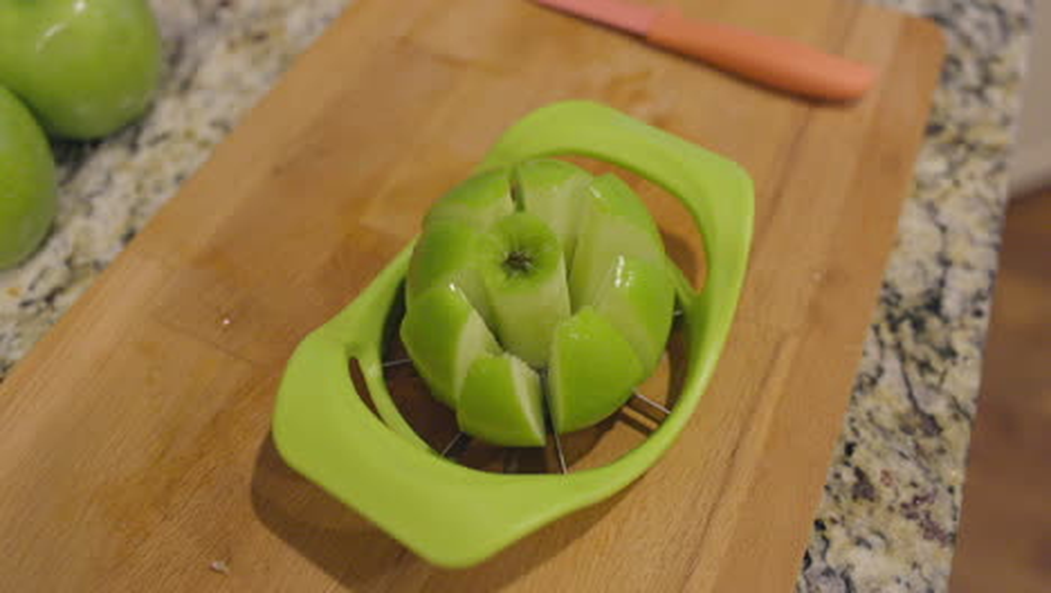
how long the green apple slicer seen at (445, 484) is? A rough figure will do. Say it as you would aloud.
Sixteen centimetres

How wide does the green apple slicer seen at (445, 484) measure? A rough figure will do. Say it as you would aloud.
Ten centimetres

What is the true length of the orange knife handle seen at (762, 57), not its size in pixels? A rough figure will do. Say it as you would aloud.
Ten centimetres

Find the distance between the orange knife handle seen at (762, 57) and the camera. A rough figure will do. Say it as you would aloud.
Fifty-two centimetres

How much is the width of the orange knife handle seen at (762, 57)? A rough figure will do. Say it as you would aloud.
Two centimetres

